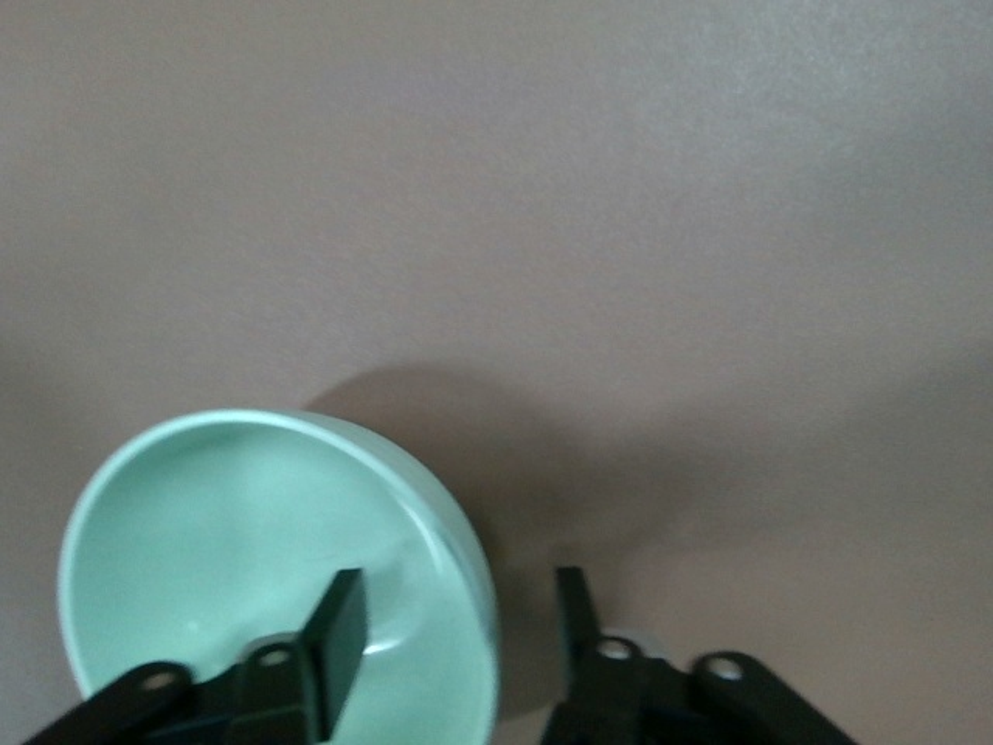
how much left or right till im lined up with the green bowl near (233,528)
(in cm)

Left by 7.3cm.

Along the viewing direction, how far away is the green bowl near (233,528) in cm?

18.7cm.

